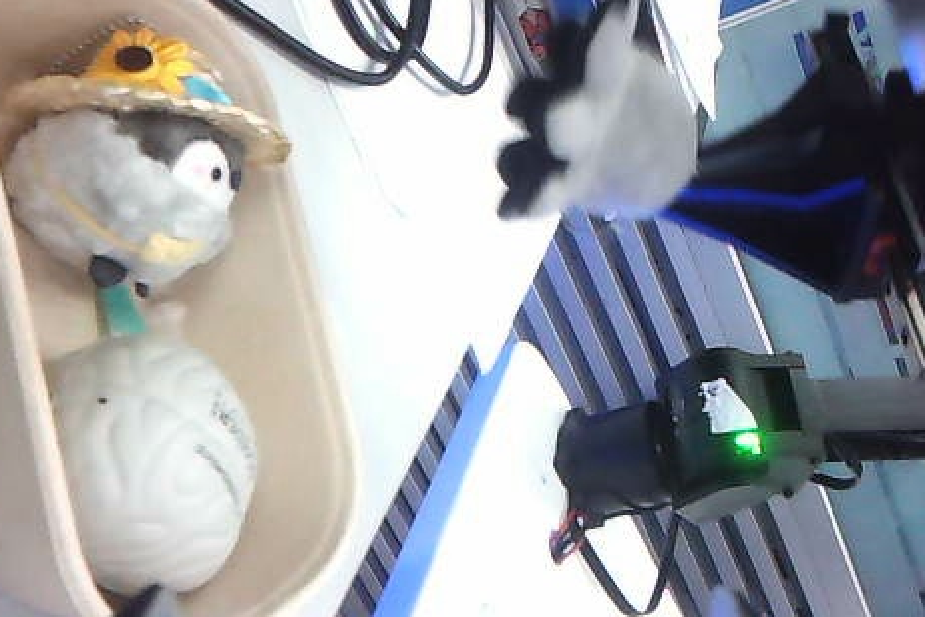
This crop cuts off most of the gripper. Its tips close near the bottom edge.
How far must the fingertips go to be at the hatted plush toy?
Roughly 17.4 centimeters.
Would the white brain-shaped ball remain out ahead of the end effector after it moves 20 centimeters forward?
No.
Which direction and how far sideways to align the fingertips with the white brain-shaped ball?
Left: 8.3 centimeters.
